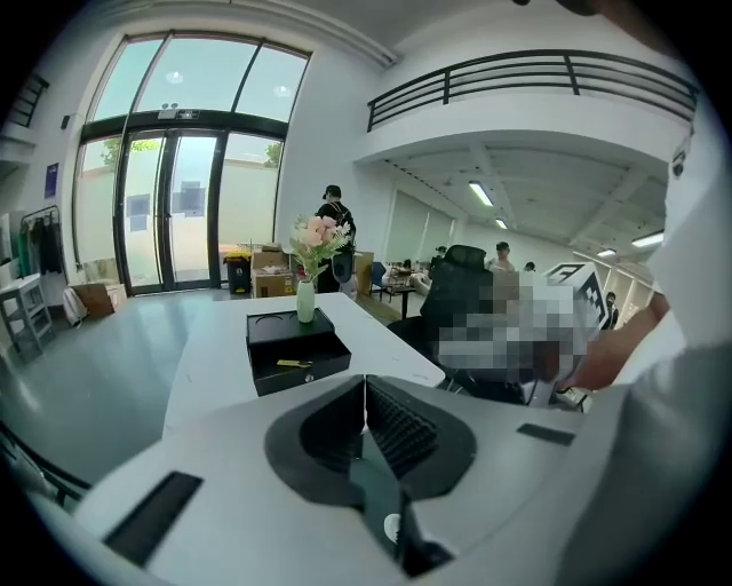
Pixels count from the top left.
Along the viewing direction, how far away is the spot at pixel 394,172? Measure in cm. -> 333.4 centimeters
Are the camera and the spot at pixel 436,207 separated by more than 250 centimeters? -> yes
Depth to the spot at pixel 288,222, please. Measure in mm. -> 2558 millimeters
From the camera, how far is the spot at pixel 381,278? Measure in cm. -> 391.7 centimeters
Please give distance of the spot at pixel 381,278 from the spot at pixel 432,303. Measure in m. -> 2.483 meters
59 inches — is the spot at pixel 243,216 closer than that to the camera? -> no
